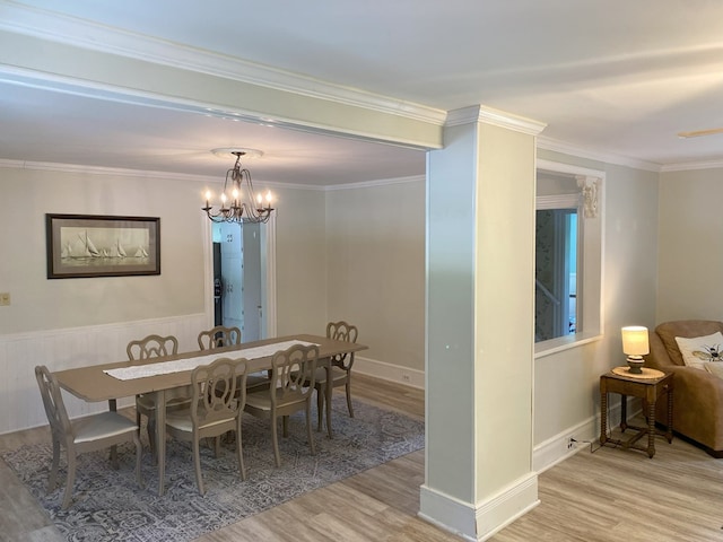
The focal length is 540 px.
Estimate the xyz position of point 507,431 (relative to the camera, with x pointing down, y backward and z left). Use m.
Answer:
(0.95, -3.20, -0.87)

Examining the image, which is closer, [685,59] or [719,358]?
[685,59]

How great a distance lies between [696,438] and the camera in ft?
14.0

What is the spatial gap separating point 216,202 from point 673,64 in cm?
473

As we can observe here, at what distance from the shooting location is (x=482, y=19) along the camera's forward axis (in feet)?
5.67

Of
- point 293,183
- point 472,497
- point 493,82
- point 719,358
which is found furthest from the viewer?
point 293,183

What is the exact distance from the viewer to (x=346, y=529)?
3.12 meters

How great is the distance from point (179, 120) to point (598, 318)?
355 cm

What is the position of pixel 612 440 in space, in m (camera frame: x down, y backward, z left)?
(1.36, -4.33, -2.02)

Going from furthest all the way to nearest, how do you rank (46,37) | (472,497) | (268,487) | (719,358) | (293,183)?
(293,183) > (719,358) > (268,487) > (472,497) > (46,37)

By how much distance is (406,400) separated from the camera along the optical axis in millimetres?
5648

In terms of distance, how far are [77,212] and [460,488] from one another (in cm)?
417

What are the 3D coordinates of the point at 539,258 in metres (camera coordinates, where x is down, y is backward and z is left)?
(-0.16, -6.72, -2.22)

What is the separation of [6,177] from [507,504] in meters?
4.74

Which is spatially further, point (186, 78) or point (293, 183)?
point (293, 183)

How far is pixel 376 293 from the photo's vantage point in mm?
6469

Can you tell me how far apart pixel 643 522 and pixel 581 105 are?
2430mm

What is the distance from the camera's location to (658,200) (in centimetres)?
523

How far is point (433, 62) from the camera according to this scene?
2.15m

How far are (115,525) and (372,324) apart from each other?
384cm

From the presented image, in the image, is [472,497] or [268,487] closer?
[472,497]

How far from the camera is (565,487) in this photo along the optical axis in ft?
11.9

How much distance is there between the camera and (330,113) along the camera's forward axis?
2.46m
